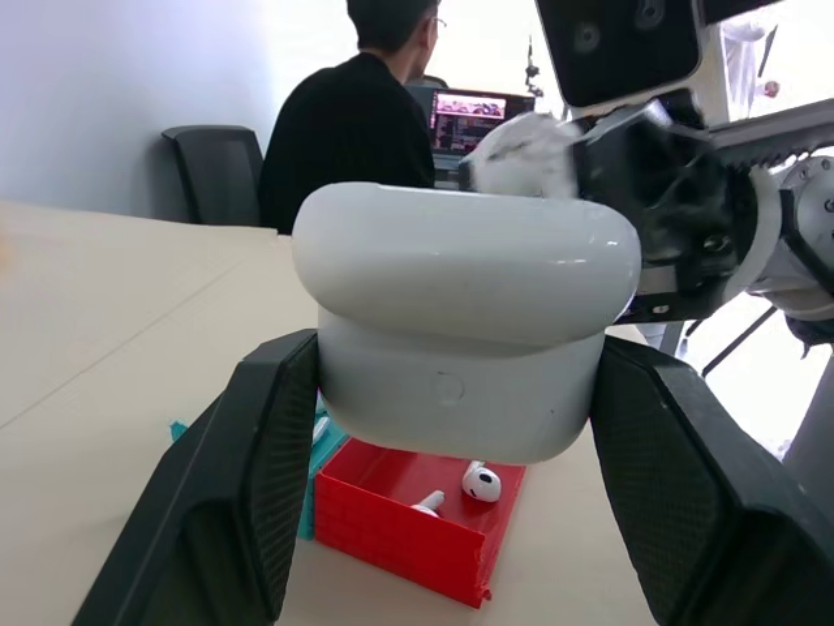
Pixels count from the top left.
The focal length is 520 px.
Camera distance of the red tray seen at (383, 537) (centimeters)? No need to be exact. 22
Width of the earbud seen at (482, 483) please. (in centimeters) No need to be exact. 2
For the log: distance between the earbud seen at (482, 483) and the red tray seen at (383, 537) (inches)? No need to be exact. 3
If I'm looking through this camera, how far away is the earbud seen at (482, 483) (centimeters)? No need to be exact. 27
